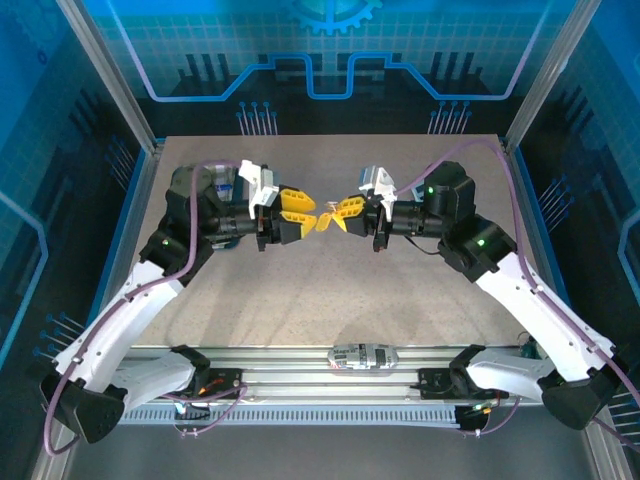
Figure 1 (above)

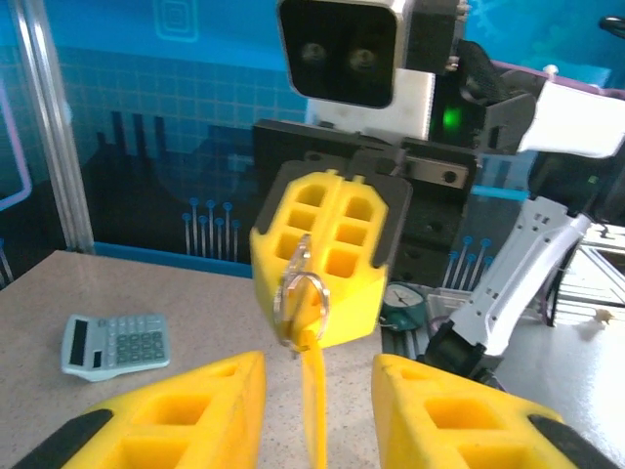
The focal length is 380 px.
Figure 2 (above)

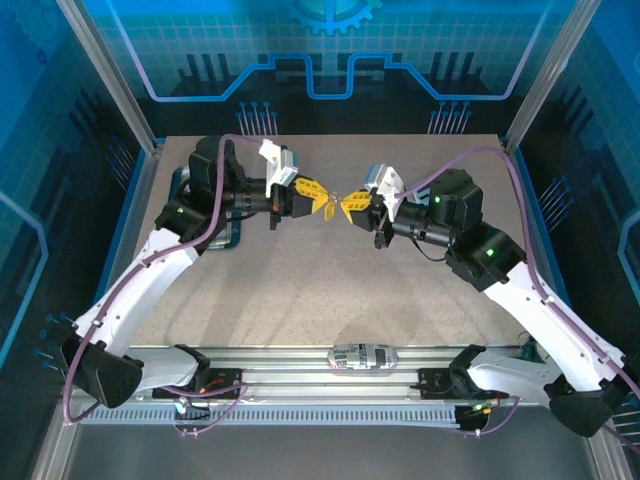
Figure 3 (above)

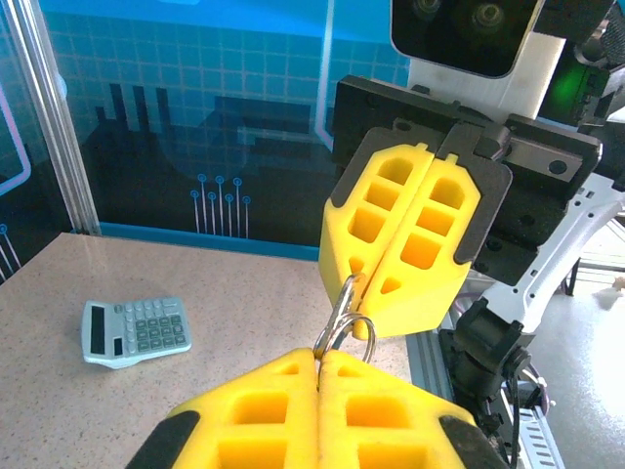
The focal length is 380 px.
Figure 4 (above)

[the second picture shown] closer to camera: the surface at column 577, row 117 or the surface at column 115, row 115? surface at column 577, row 117
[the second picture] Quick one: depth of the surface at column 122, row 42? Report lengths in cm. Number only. 66.7
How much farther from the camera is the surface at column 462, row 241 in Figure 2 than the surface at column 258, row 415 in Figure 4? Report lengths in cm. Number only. 70.4
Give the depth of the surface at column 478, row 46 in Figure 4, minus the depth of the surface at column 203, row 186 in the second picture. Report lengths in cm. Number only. -66.5
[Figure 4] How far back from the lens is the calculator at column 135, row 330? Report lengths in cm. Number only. 56.6
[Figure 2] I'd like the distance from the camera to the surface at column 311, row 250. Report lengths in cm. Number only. 12.9
